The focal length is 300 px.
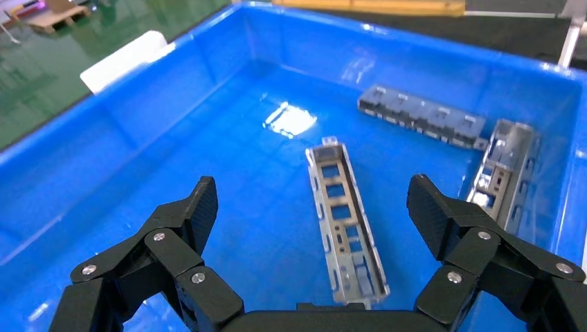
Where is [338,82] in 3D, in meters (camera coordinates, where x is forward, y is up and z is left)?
(0.351, 0.102, -0.051)

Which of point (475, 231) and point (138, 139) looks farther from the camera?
point (138, 139)

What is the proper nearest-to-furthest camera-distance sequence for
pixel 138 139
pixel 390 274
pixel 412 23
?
pixel 390 274
pixel 138 139
pixel 412 23

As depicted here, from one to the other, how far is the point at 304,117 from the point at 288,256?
0.504 ft

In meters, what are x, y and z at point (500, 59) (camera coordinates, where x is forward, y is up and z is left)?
(0.238, 0.088, -0.165)

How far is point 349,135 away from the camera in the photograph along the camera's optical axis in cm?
30.3

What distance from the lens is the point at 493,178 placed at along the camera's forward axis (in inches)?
9.48

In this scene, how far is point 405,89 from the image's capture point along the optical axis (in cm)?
30.4

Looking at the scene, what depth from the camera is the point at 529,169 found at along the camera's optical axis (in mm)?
232

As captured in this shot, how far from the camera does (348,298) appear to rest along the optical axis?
0.663 feet

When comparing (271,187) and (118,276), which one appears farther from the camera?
(271,187)

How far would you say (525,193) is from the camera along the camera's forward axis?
0.222 meters

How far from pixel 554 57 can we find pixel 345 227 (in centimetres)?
33.4

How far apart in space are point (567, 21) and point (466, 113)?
26.4 centimetres

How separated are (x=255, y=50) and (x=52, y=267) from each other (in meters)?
0.316

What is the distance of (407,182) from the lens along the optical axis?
0.262 metres

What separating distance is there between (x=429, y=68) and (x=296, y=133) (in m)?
0.139

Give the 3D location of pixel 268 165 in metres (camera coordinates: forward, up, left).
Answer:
(0.291, 0.004, 0.024)

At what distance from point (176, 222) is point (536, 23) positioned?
50.9cm

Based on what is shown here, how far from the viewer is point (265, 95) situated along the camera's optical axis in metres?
0.355

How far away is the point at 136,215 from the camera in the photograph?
271 mm

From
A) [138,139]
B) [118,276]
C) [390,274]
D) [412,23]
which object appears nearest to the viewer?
[118,276]

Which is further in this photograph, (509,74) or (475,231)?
(509,74)
